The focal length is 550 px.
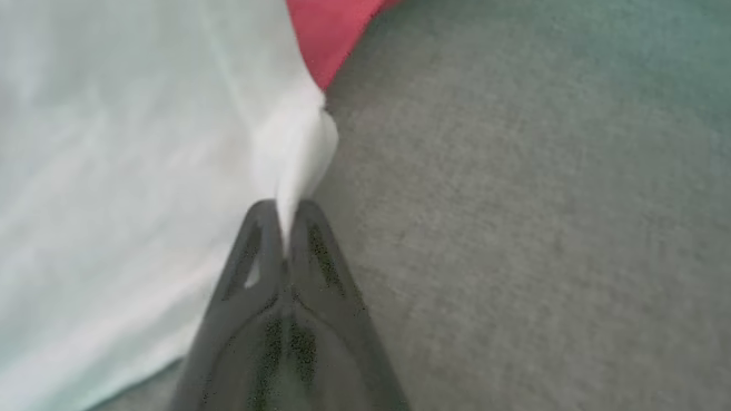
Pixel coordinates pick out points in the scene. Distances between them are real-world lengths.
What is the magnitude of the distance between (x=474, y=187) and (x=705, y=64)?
91 millimetres

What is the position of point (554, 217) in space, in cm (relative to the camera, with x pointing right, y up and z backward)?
(3.7, -0.2, -11.4)

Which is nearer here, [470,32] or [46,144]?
[46,144]

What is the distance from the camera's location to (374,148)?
0.118 meters

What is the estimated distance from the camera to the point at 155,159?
0.098m

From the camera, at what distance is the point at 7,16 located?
89 millimetres

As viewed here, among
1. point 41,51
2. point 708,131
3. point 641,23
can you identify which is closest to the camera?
point 41,51

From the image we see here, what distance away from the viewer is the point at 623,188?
0.404 ft

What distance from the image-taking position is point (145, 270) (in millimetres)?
90

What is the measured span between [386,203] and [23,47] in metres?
0.075

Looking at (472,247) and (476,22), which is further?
(476,22)

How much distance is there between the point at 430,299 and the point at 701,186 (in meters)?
0.072

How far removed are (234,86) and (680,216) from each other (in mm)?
95

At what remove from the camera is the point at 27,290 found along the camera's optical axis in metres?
0.085

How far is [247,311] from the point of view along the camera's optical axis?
0.076 metres

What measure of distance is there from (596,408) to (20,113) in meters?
0.111

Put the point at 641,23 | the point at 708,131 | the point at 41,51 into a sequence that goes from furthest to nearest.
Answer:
the point at 641,23
the point at 708,131
the point at 41,51

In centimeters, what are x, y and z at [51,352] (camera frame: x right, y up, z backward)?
(-5.0, -2.4, -8.2)

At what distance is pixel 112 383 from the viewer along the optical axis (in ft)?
0.270

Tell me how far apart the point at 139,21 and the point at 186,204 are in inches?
1.43

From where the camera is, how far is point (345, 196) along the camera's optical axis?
108 millimetres

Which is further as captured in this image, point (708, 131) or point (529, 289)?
point (708, 131)

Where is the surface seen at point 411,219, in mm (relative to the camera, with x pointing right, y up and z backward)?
(8, -3, -107)
